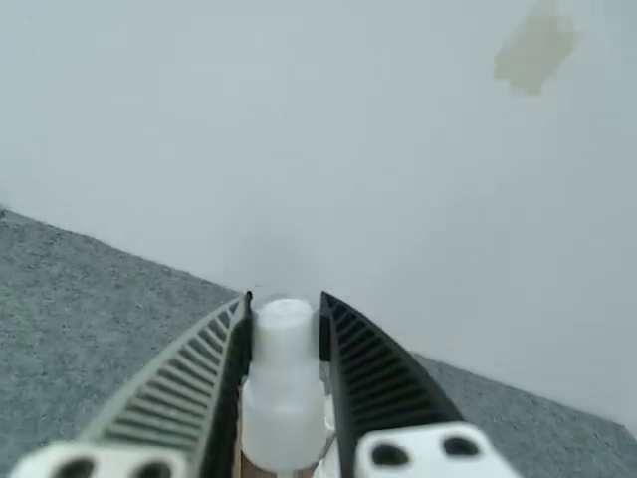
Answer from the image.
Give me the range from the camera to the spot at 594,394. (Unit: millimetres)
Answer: That's 664 millimetres.
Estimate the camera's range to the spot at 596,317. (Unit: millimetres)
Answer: About 591 millimetres from the camera.
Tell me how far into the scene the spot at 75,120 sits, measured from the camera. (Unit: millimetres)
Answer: Around 466 millimetres.
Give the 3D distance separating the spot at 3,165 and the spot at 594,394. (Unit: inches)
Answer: Approximately 32.8 inches.
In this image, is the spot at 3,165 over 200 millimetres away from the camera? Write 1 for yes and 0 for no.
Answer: 1
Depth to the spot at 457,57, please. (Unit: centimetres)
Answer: I'd estimate 41.8 centimetres.
